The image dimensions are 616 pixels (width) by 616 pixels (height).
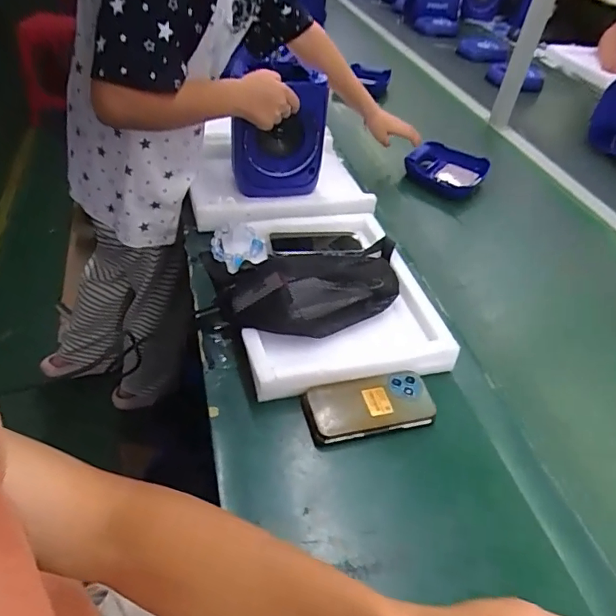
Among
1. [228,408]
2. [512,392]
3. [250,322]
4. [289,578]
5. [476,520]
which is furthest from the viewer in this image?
[512,392]

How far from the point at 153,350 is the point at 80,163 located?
1.778ft

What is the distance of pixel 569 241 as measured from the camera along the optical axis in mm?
994

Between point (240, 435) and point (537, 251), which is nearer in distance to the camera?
point (240, 435)

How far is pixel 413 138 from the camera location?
108.1 centimetres

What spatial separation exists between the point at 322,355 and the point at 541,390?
621 mm

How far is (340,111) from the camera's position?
140.4cm

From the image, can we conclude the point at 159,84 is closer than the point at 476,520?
No

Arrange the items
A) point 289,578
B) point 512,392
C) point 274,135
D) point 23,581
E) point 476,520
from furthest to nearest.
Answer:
point 512,392, point 274,135, point 476,520, point 289,578, point 23,581

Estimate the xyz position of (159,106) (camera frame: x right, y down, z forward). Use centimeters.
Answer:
(-20.1, -27.3, 66.2)

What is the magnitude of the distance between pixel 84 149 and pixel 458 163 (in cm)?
81.4

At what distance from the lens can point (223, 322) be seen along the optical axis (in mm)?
729

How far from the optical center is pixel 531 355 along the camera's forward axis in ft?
3.435

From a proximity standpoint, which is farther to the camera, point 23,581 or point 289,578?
point 289,578

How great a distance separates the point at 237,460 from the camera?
1.930 feet

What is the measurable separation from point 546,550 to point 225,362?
445 mm

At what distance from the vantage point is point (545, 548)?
20.35 inches

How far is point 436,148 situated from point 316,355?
73.5 centimetres

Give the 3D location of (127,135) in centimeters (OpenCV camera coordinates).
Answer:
(-30.0, -28.8, 81.2)

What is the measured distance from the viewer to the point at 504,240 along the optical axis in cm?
104.4

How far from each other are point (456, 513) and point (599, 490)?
0.601m

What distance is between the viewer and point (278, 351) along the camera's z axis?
2.161 feet

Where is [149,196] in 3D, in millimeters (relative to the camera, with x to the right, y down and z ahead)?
(-290, -204, 890)
